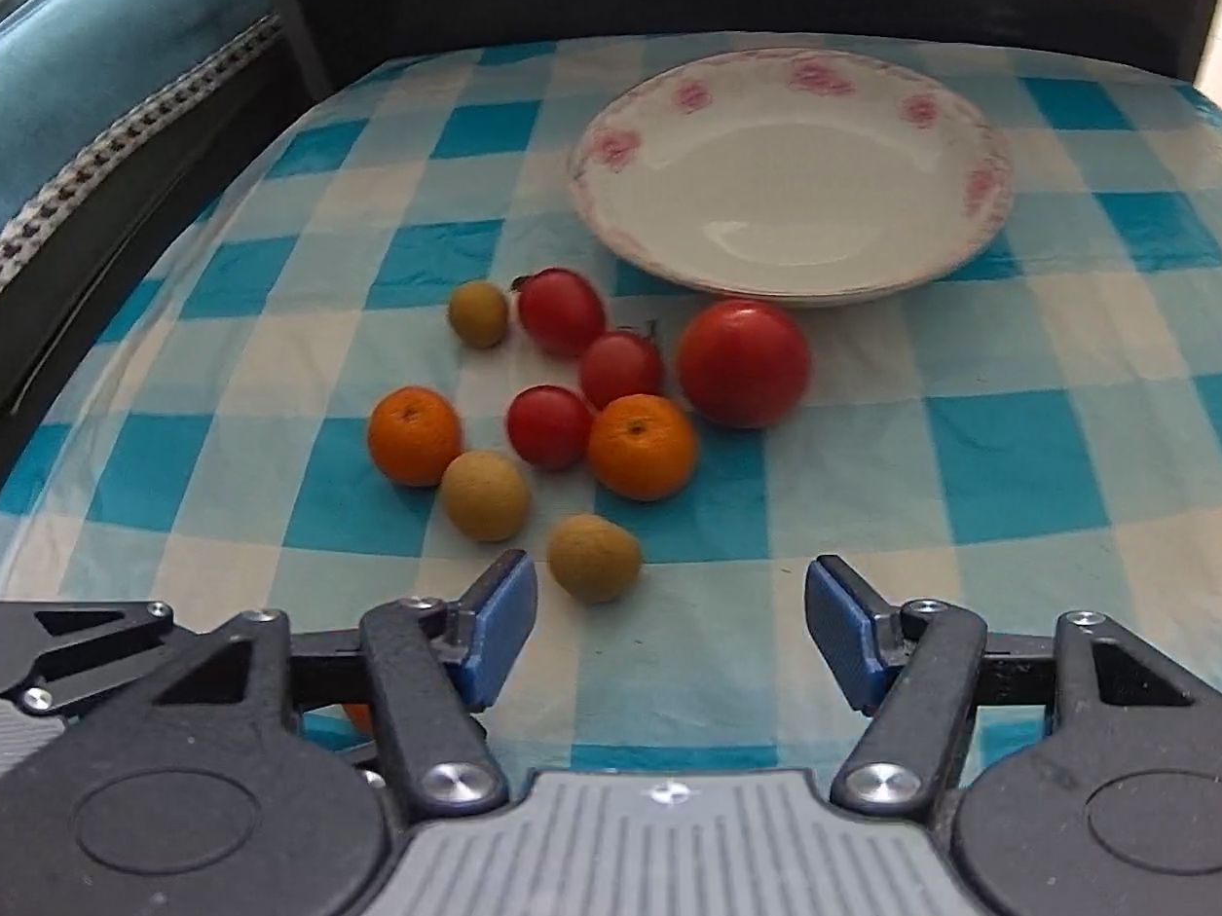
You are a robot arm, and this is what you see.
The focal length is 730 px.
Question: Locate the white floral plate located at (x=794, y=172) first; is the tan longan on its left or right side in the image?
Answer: Left

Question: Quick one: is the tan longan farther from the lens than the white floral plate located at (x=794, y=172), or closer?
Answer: Closer

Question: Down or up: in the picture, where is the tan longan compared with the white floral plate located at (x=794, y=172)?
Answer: Down

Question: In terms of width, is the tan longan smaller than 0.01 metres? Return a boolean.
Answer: False

